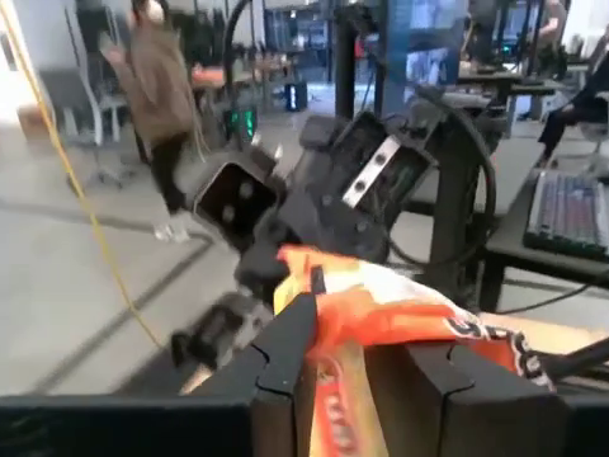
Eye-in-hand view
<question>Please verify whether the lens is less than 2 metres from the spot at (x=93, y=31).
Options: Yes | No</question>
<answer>No</answer>
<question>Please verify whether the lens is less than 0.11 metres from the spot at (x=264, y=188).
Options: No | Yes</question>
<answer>No</answer>
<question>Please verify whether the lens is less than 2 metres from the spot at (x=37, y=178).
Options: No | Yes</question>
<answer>No</answer>
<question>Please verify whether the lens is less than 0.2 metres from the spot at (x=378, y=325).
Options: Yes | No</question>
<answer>Yes</answer>
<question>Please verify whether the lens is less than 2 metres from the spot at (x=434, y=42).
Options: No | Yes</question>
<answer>Yes</answer>
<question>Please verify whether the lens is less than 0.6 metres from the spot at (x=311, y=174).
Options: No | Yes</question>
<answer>Yes</answer>
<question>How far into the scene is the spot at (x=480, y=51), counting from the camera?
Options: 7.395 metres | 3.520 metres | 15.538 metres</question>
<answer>3.520 metres</answer>
